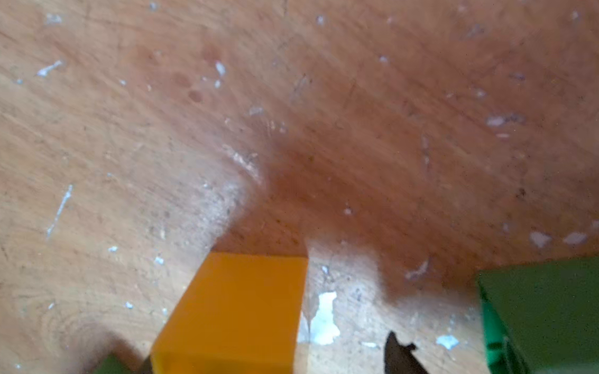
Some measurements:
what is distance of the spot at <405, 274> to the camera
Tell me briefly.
The distance from the camera to the spot at <405, 274> is 4.1 inches.

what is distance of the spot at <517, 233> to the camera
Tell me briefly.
The distance from the camera to the spot at <517, 233> is 3.8 inches.

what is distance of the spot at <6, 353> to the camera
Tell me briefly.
The distance from the camera to the spot at <6, 353> is 5.4 inches.

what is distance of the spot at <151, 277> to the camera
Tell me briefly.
The distance from the camera to the spot at <151, 277> is 4.6 inches.

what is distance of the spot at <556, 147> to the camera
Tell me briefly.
The distance from the camera to the spot at <556, 147> is 3.5 inches.

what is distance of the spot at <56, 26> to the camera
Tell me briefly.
The distance from the camera to the spot at <56, 26> is 3.7 inches.

